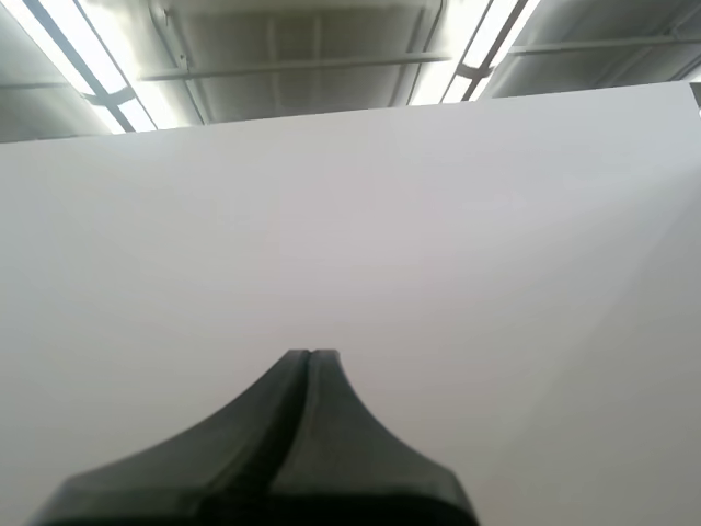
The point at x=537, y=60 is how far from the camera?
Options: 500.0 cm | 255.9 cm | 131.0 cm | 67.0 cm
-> 255.9 cm
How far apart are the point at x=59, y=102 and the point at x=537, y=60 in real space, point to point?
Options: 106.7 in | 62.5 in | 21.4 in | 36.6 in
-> 106.7 in
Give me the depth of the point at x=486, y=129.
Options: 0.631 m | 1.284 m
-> 0.631 m
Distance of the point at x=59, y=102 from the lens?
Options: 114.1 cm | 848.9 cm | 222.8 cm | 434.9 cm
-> 222.8 cm
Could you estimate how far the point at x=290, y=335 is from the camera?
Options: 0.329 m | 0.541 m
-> 0.541 m
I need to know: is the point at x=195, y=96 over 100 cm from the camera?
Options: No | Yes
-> Yes
